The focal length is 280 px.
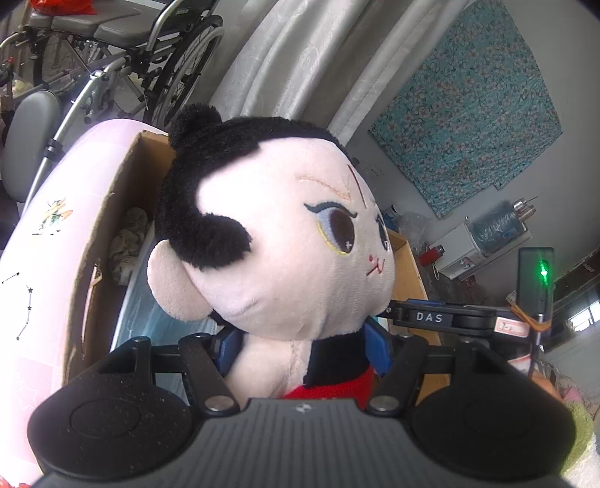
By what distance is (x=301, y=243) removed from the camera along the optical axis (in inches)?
3.60

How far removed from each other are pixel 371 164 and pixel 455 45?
0.880 metres

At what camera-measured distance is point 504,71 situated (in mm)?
974

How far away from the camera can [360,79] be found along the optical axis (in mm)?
603

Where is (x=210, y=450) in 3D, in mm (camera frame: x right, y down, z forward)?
(-18, 38, 43)

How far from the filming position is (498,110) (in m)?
1.177

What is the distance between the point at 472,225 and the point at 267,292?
7.430 feet

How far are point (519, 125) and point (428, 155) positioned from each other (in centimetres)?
70.4

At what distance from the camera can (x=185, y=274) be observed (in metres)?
0.099

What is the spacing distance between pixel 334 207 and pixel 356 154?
153.5cm

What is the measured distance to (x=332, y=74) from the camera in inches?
24.14

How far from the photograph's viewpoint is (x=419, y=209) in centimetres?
183.4

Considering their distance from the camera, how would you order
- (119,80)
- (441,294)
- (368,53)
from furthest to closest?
1. (441,294)
2. (368,53)
3. (119,80)

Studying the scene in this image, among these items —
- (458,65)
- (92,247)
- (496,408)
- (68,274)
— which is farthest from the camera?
(458,65)

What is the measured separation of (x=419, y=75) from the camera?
42.71 inches

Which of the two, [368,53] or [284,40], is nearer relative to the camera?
[284,40]

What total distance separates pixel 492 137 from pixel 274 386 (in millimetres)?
1885

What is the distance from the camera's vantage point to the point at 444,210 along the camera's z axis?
1.836 meters

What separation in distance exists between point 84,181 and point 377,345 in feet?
1.198

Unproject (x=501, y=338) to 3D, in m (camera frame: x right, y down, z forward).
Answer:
(0.168, 0.069, 0.184)

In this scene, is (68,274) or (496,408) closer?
(496,408)

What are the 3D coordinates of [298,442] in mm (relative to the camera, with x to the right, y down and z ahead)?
(-1, 37, 48)

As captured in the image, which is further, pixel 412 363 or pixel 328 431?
pixel 412 363
